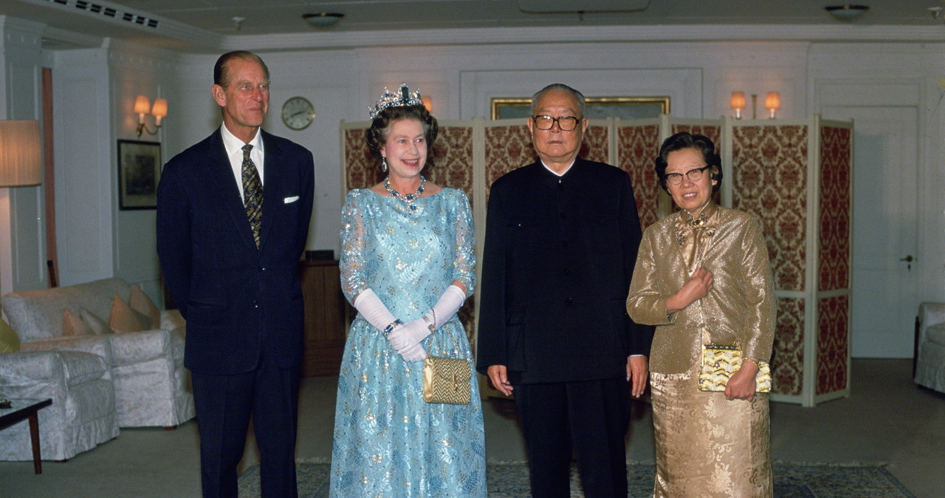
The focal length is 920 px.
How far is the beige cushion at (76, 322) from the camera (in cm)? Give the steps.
Edges: (61, 333), (94, 333)
Actual size ≈ 20.6 cm
Size in the image = 94 - 61 = 33 px
Distance from the camera = focal length × actual size / size in the image = 920 × 20.6 / 33 = 574.3 cm
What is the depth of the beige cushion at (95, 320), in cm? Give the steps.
Edges: (79, 310), (111, 332)
Actual size ≈ 25.2 cm
Size in the image = √((111 - 79)² + (332 - 310)²) = 39 px
Distance from the camera = focal length × actual size / size in the image = 920 × 25.2 / 39 = 594.5 cm
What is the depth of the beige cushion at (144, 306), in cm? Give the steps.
Edges: (129, 292), (160, 324)
Actual size ≈ 32.3 cm
Size in the image = √((160 - 129)² + (324 - 292)²) = 45 px
Distance from the camera = focal length × actual size / size in the image = 920 × 32.3 / 45 = 660.4 cm
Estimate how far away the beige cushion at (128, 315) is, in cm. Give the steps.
Edges: (116, 294), (116, 333)
Actual size ≈ 26.2 cm
Size in the image = 333 - 294 = 39 px
Distance from the camera = focal length × actual size / size in the image = 920 × 26.2 / 39 = 618.1 cm
